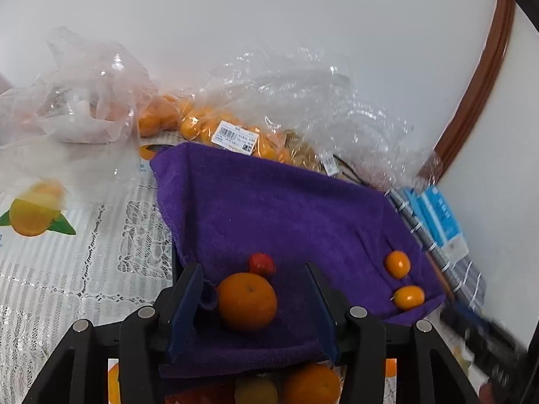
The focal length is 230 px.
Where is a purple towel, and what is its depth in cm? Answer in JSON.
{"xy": [227, 207], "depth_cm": 23.4}
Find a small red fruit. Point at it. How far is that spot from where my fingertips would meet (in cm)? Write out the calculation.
Where the fingertips would meet: at (251, 268), depth ≈ 13.1 cm
Small red fruit: at (260, 263), depth ≈ 17.3 cm
Forward = object depth - fingertip depth = 17.3 - 13.1 = 4.2 cm
Right of the fingertips ≈ 0.7 cm
Down from the fingertips ≈ 0.8 cm
Distance = √(forward² + right² + down²) = √(4.2² + 0.7² + 0.8²) = 4.3 cm
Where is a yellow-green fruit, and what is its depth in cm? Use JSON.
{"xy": [256, 397], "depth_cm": 10.2}
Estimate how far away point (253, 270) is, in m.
0.171
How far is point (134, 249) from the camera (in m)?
0.164
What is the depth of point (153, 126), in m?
0.275
